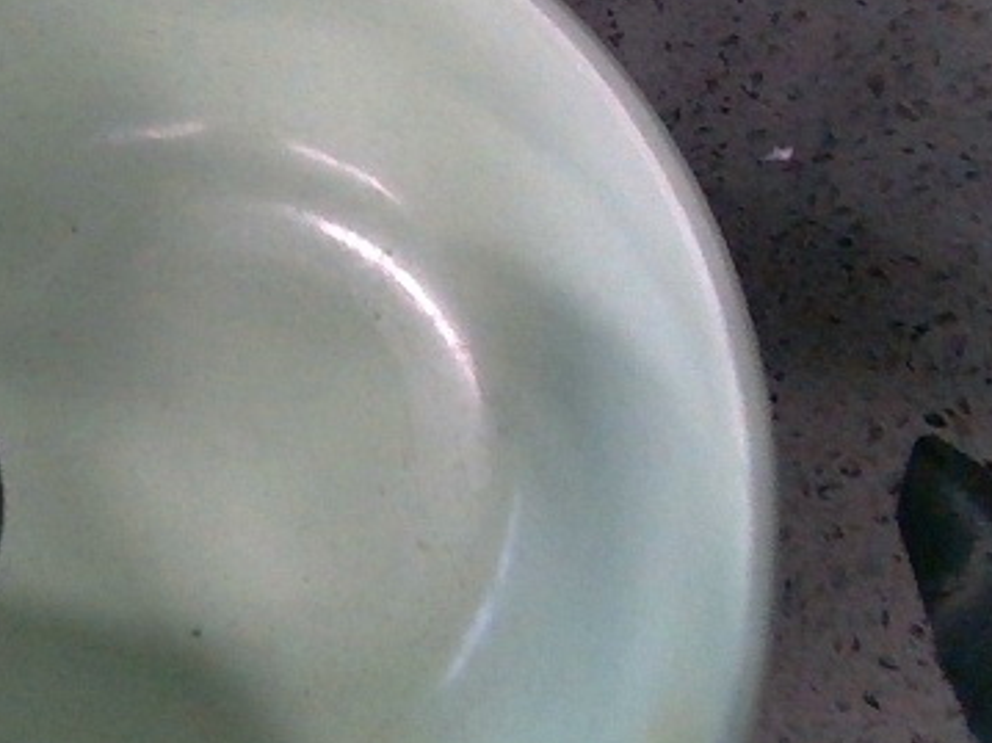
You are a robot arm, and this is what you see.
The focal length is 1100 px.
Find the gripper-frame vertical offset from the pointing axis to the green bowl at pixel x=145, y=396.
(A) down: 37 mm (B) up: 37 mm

A

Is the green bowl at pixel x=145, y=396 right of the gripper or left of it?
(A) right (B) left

B

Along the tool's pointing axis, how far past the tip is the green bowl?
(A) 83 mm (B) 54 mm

B

